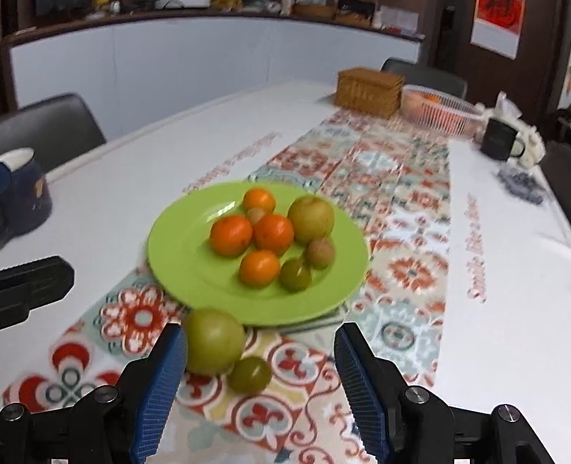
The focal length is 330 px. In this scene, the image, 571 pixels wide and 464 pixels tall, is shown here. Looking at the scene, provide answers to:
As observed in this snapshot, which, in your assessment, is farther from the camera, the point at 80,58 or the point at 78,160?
the point at 80,58

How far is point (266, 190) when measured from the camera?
0.376 m

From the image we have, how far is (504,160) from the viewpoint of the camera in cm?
69.7

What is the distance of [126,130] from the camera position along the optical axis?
3.706 feet

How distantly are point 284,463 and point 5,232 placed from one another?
384mm

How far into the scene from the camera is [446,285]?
0.328 metres

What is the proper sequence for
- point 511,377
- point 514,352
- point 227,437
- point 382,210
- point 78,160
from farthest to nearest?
1. point 78,160
2. point 382,210
3. point 514,352
4. point 511,377
5. point 227,437

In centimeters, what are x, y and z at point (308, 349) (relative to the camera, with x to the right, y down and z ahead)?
(1.9, 9.3, 25.3)

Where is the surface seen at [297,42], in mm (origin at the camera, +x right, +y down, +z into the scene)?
(87, -1135, 1777)

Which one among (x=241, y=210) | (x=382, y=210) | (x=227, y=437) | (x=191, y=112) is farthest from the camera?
(x=191, y=112)

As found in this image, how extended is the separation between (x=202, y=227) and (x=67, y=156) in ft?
1.197

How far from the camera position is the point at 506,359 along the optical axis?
0.826ft

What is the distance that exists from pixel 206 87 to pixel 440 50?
1549mm

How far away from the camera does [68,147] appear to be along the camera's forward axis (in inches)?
19.84

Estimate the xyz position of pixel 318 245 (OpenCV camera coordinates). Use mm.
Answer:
(31, 12, 314)

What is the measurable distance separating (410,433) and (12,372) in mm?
284

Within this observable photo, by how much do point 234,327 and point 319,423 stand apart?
9.0cm

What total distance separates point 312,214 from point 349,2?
6.604ft

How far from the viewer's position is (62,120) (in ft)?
1.621

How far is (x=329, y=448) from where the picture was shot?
7.38 inches

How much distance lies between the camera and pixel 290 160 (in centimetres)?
53.0

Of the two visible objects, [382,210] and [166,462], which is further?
[382,210]
